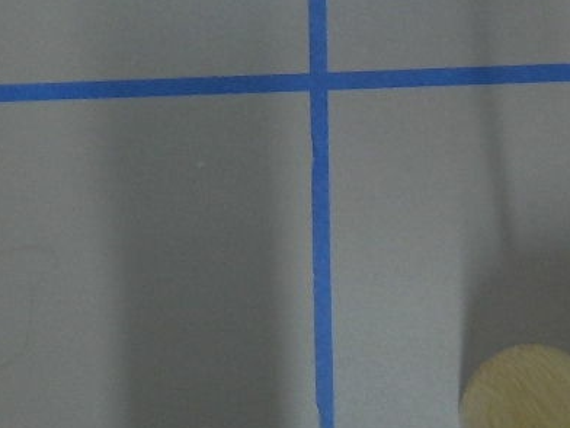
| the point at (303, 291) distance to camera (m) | 0.380 |
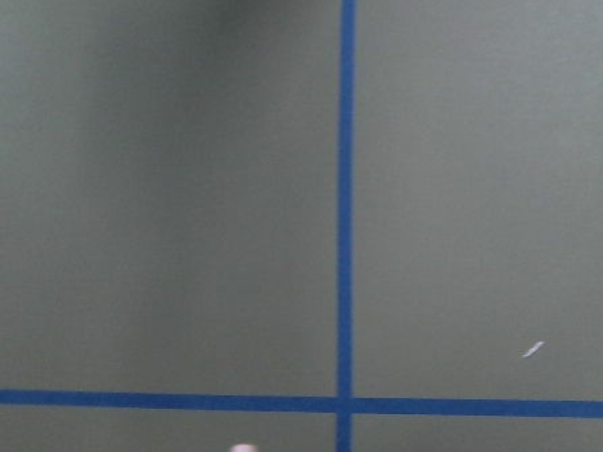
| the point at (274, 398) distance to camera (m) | 0.408 |
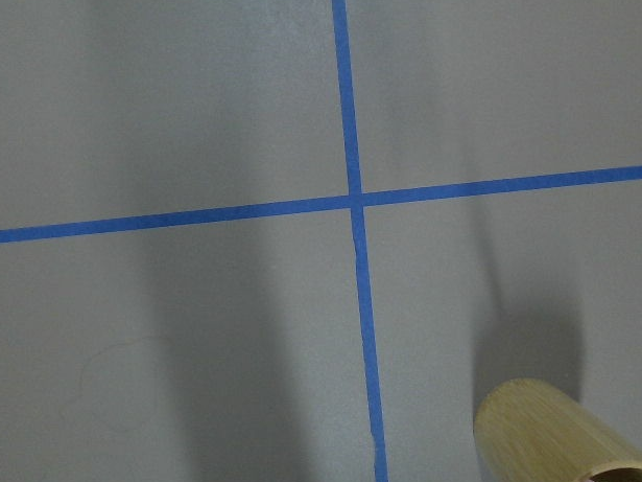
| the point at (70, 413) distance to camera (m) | 0.384 |
